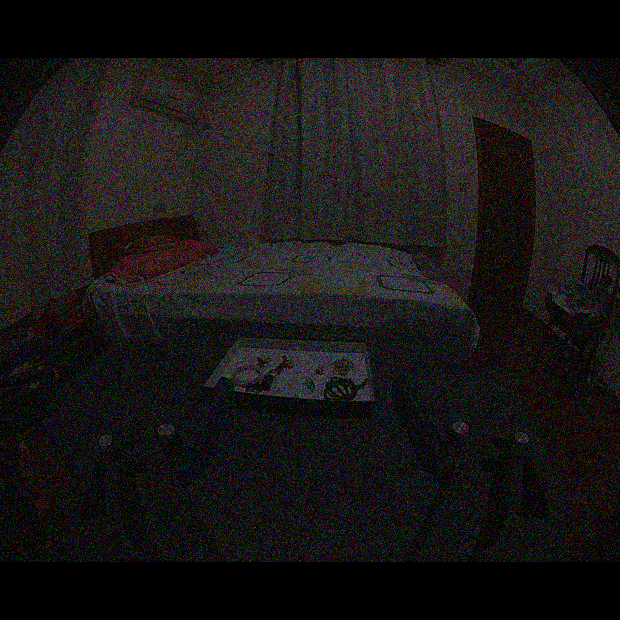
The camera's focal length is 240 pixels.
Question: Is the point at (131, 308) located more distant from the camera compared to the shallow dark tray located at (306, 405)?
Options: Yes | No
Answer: Yes

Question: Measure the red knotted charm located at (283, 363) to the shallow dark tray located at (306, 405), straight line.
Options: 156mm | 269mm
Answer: 156mm

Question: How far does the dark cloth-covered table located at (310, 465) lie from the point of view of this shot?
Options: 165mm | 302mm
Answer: 302mm

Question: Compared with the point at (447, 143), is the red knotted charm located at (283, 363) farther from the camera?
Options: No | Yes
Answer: No

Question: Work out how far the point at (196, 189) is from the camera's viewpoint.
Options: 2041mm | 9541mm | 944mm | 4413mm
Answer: 2041mm

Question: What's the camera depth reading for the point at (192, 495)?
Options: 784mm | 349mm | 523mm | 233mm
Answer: 233mm

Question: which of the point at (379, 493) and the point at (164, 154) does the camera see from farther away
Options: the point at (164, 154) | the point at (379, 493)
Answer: the point at (164, 154)

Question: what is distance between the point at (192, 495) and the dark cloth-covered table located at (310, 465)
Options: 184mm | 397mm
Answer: 184mm

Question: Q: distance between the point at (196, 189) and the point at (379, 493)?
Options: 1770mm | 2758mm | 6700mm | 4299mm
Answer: 2758mm

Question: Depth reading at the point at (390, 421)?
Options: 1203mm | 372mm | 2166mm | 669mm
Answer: 372mm

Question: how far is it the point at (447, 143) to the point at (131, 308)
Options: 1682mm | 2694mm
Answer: 2694mm

